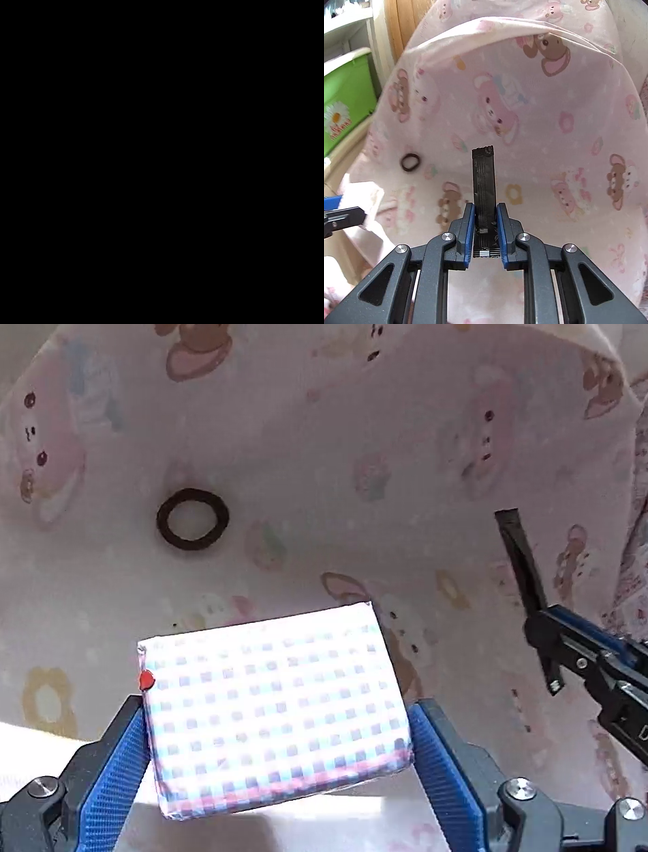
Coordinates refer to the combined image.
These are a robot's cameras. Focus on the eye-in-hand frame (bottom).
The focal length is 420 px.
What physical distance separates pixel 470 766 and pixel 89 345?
210 mm

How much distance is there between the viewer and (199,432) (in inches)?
8.13

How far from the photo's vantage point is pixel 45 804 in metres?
0.06

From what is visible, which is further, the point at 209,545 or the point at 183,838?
the point at 209,545

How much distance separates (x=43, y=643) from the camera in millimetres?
155

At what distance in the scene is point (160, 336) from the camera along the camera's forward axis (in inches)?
6.53

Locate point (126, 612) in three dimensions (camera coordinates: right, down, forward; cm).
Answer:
(-9.4, 1.2, 18.3)

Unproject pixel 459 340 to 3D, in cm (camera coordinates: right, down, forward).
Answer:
(7.8, -13.5, 19.4)

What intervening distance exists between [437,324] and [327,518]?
0.443 feet

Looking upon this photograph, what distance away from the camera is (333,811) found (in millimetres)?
175

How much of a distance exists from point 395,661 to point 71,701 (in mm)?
175

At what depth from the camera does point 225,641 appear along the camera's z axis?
0.365 ft

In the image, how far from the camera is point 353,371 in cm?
18.4

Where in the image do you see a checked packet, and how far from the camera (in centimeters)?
(276, 711), 10.5 centimeters

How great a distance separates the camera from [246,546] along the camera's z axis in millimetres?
238

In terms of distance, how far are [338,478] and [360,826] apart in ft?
0.63

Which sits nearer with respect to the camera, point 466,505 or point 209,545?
point 209,545

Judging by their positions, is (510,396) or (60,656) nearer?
(60,656)
